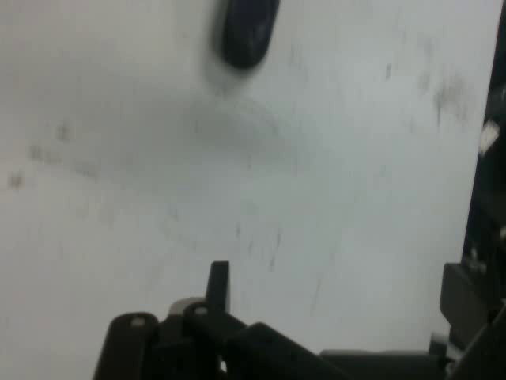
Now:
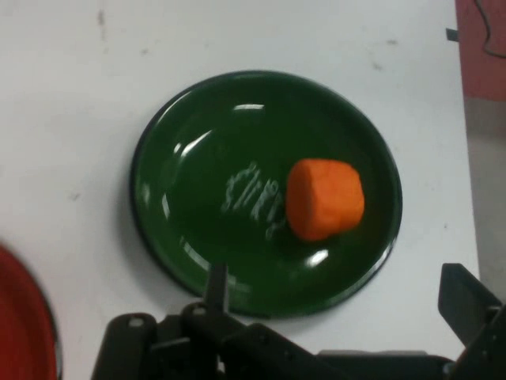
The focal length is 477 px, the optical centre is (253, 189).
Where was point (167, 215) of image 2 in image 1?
out of view
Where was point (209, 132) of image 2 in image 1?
out of view
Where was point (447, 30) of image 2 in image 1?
out of view
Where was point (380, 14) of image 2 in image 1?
out of view
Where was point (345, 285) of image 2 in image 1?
out of view
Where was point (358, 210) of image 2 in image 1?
out of view
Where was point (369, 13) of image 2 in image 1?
out of view
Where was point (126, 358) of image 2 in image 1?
on the gripper
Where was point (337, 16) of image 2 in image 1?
out of view
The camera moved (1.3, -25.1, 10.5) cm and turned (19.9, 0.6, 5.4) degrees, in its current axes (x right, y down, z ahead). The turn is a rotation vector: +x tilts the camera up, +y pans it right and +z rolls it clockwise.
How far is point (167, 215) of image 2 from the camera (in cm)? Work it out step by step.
Same point in image 1: out of view, so can't triangulate
Depth by eye ≈ 38.6 cm
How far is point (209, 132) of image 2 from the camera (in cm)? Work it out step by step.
Same point in image 1: out of view, so can't triangulate
Depth by eye ≈ 42.8 cm
